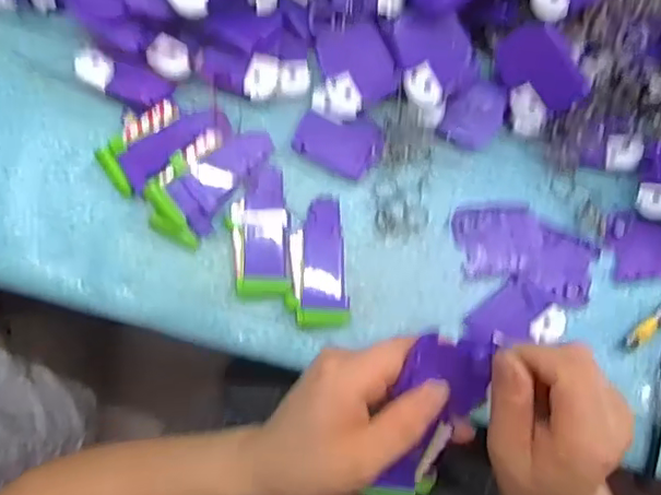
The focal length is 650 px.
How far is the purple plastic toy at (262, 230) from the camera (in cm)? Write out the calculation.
Edge pixels: (265, 163), (280, 296)
Physical size ~ 9.4 cm
Apparent size = sqrt((280 - 265)**2 + (296 - 163)**2) = 134 px
Depth = focal length * physical size / apparent size = 650 * 9.4 / 134 = 45.6 cm
